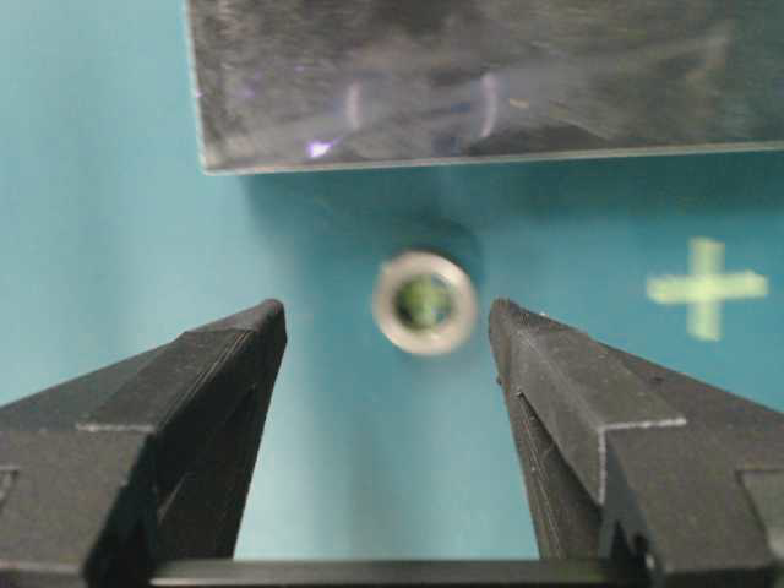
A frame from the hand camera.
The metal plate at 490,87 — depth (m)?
Somewhere near 0.168 metres.

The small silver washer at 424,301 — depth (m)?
Somewhere near 0.205 metres.

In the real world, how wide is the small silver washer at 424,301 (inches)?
Just about 1.0 inches.

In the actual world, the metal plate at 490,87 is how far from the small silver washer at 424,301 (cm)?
Best guess: 6.0 centimetres.

